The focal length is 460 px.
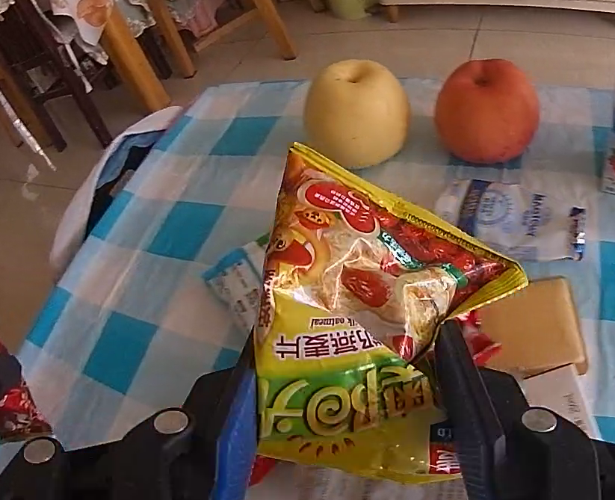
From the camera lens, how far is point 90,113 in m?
1.361

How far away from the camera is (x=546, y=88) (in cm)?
33.9

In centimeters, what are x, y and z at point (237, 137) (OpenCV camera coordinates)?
(-6.8, -10.6, 42.8)

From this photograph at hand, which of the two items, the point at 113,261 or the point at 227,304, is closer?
the point at 227,304

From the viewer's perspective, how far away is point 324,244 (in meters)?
0.117

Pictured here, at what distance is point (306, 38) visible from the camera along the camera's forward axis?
1.473 meters

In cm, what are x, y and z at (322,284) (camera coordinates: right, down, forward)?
(0.4, 0.8, 11.0)

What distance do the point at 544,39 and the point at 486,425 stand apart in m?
1.359

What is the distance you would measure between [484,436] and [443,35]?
140.4cm

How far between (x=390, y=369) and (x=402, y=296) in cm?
2.1

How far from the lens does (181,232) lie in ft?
1.216

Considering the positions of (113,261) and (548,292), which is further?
(113,261)

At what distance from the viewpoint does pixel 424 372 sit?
10.3 cm

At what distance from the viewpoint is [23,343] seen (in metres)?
0.343

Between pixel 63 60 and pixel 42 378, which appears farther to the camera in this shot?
pixel 63 60

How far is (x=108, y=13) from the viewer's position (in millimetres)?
1183

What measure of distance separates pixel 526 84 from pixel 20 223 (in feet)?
5.492
